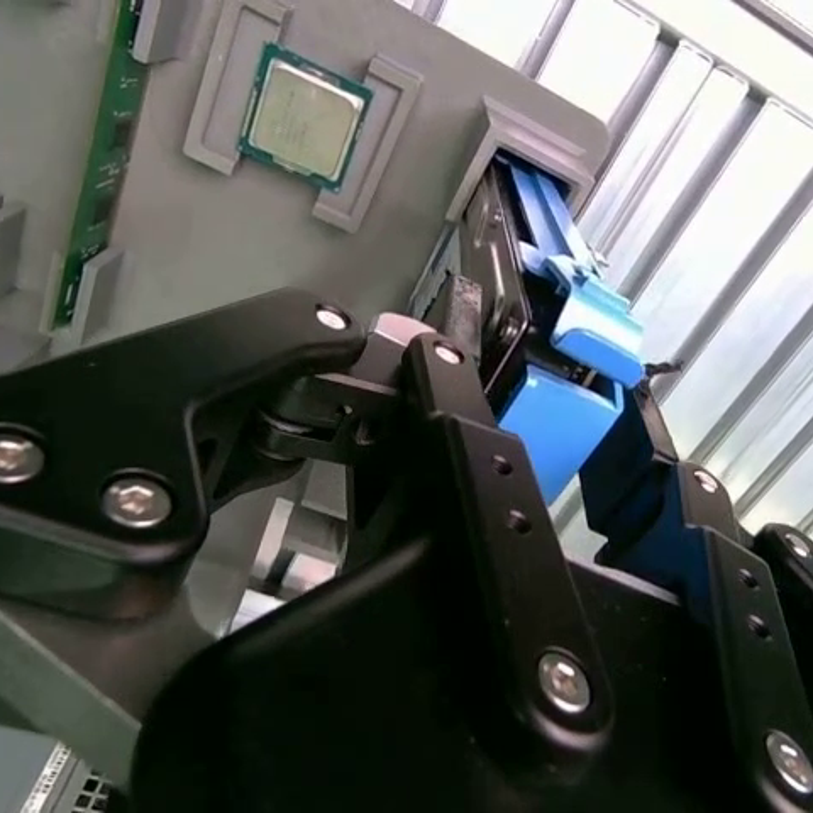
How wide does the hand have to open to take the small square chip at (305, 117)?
Approx. 0.036 m

